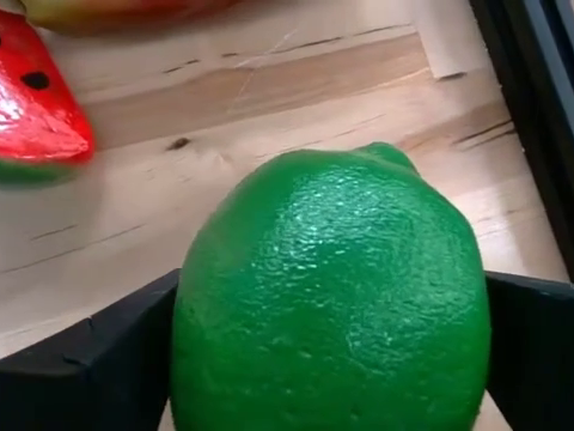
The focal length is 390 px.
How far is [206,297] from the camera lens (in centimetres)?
7.1

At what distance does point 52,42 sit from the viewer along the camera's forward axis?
0.12 metres

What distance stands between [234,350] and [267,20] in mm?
113

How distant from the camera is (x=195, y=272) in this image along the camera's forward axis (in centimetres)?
7.6

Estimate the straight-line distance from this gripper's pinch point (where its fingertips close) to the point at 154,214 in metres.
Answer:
0.05

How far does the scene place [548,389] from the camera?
71 mm

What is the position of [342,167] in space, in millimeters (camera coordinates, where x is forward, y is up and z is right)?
(78, 10, 11)

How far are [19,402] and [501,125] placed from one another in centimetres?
16.2

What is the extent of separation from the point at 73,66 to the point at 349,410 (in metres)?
0.12

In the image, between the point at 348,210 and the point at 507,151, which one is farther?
the point at 507,151

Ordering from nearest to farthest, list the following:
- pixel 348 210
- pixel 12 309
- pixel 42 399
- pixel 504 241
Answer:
pixel 42 399
pixel 348 210
pixel 12 309
pixel 504 241

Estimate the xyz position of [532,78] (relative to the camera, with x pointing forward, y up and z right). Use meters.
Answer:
(0.138, 0.049, 0.087)

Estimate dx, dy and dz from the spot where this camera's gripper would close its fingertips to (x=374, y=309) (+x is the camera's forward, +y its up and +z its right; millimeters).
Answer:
(-42, 2, 6)

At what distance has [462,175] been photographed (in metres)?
0.14

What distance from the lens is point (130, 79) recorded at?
12.2 centimetres

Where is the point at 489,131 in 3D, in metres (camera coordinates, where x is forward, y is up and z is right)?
(0.145, 0.032, 0.076)

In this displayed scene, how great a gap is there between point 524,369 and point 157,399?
0.247 feet

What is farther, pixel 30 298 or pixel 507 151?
pixel 507 151

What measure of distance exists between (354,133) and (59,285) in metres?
0.10

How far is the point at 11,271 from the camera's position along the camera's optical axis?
107 mm

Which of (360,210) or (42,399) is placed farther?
(360,210)

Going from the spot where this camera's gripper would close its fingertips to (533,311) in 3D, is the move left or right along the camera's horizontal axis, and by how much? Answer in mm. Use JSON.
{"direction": "right", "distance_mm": 38}

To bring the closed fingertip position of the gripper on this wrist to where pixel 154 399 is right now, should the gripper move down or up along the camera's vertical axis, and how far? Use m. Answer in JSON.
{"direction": "down", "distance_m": 0.021}

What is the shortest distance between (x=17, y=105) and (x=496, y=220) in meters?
0.15

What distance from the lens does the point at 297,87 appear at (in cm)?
13.2

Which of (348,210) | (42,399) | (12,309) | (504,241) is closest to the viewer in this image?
(42,399)

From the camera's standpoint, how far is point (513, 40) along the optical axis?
142 mm
